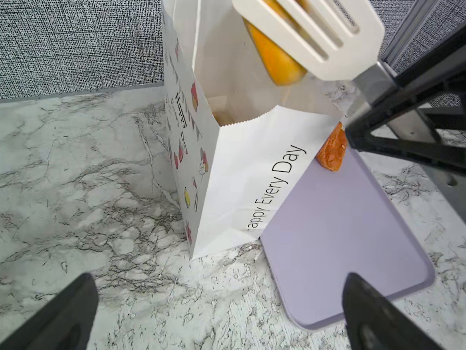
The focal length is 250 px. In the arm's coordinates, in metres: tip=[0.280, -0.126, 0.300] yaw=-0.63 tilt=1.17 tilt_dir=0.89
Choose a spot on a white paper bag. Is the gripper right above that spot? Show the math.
White paper bag: pixel (240, 165)
Going straight down, the gripper lands at: (186, 346)
Gap right in the picture ~ 0.033 m
Gap up in the picture ~ 0.108 m
Picture right, in the arm's axes = (cos(yaw), sin(yaw)) = (cos(-0.63), sin(-0.63)) = (0.808, -0.589)
Picture up, in the arm's axes = (-sin(yaw), cos(yaw)) = (0.589, 0.808)
Move = gap right * picture right + gap up * picture up = 0.033 * (0.808, -0.589) + 0.108 * (0.589, 0.808) = (0.090, 0.068) m
Target = tip + move = (0.280, -0.126) + (0.090, 0.068) = (0.370, -0.058) m
Distance to move = sqrt(0.090**2 + 0.068**2) = 0.113 m
Lined up (within 0.02 m)? 0.113 >= 0.02, so no
